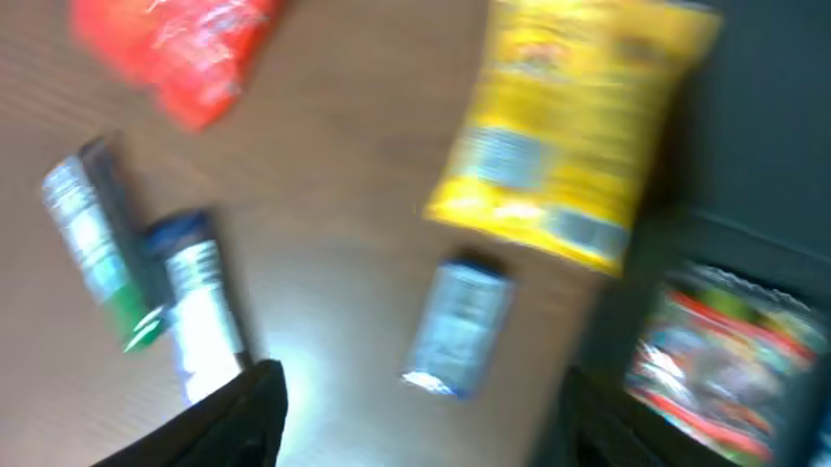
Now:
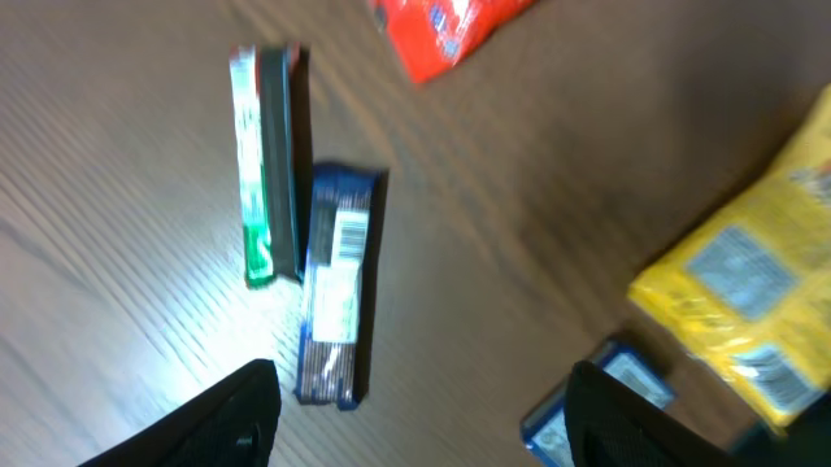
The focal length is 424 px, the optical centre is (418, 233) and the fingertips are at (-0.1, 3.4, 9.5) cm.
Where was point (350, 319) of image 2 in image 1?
[230, 331]
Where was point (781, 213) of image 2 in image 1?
[496, 96]
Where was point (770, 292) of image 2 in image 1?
[524, 161]
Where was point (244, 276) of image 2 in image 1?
[125, 347]
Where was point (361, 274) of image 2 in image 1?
[225, 289]
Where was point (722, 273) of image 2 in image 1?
[478, 163]
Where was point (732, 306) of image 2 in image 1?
[503, 185]
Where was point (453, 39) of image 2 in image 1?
[216, 83]
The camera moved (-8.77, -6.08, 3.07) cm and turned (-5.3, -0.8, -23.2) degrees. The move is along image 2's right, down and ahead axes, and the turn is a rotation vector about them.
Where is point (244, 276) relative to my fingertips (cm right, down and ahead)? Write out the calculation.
In image 1: (125, 347)
Lens distortion: small
With the camera's turn undone = (125, 347) rotated by (5.3, 0.8, 23.2) degrees = (123, 186)
Disparity in x = 123 - 244 = -121 px
Pixels from centre = 123 - 418 = -295 px
Depth = (focal length * move right - pixels from centre * move ahead) / disparity = (424 * (-8.77) - (-295) * 3.07) / (-121) = (-3718.48 - (-905.65)) / (-121) = -2812.83 / (-121) = 23.2 cm
Right of the camera = (x - centre x) * depth / focal length = (244 - 418) * 23.2 / 424 = -9.5 cm
Down from the camera = (y - centre y) * depth / focal length = (276 - 233) * 23.2 / 424 = 2.4 cm
From the fingertips = (right, down, depth) - fingertips = (-9.5, 2.4, 23.2) - (-0.1, 3.4, 9.5) = (-9.4, -1.0, 13.7) cm
Would closing now pinch that exact spot? no
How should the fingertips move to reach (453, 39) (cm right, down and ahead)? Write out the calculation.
In image 1: (216, 83)
Lens distortion: small
With the camera's turn undone = (216, 83) rotated by (5.3, 0.8, 23.2) degrees = (300, -31)
Disparity in x = 300 - 453 = -153 px
Pixels from centre = 300 - 418 = -118 px
Depth = (focal length * move right - pixels from centre * move ahead) / disparity = (424 * (-8.77) - (-118) * 3.07) / (-153) = (-3718.48 - (-362.26)) / (-153) = -3356.22 / (-153) = 21.9 cm
Right of the camera = (x - centre x) * depth / focal length = (453 - 418) * 21.9 / 424 = 1.8 cm
Down from the camera = (y - centre y) * depth / focal length = (39 - 233) * 21.9 / 424 = -10.0 cm
From the fingertips = (right, down, depth) - fingertips = (1.8, -10.0, 21.9) - (-0.1, 3.4, 9.5) = (1.9, -13.4, 12.4) cm
Would closing now pinch that exact spot? no
